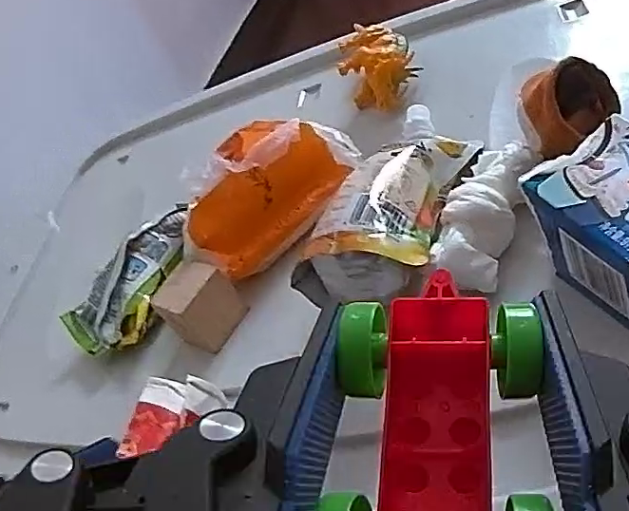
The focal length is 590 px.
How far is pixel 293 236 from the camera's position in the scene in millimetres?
353

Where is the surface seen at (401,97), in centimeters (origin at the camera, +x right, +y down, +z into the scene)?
(6.2, -11.5, 41.1)

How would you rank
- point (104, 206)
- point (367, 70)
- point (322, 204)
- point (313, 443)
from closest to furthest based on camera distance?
1. point (313, 443)
2. point (322, 204)
3. point (367, 70)
4. point (104, 206)

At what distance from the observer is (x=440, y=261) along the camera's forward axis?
25.4 cm

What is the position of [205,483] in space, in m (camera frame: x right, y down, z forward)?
(-0.015, 0.030, 0.071)

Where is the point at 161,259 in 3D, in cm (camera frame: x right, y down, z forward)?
(-10.2, 0.5, 38.1)

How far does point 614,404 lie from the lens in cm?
7.7

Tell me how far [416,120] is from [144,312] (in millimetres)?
211

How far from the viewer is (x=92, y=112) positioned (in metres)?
1.035

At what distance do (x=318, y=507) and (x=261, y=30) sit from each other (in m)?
1.772

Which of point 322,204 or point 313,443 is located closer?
point 313,443

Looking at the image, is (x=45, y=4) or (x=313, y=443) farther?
(x=45, y=4)

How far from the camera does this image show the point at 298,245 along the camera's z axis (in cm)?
35.7

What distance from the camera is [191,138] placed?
1.781 ft

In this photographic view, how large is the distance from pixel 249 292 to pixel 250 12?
1.553 metres

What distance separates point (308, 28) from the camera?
1.653 metres

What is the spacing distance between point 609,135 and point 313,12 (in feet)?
5.452

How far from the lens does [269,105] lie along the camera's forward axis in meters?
0.510

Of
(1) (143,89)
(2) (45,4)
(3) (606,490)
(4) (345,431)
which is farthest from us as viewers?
(1) (143,89)

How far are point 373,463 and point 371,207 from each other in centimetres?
11.2

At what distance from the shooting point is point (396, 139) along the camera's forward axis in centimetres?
38.3

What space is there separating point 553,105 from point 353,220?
114 millimetres
